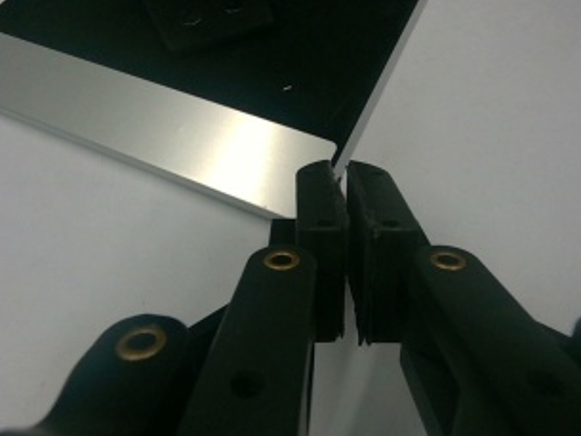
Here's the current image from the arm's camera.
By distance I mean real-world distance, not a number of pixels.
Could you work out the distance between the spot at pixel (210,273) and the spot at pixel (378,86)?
~8.4 centimeters
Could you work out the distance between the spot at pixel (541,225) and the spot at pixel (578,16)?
~9.6 centimeters
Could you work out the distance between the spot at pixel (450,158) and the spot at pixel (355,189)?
~5.1 centimeters
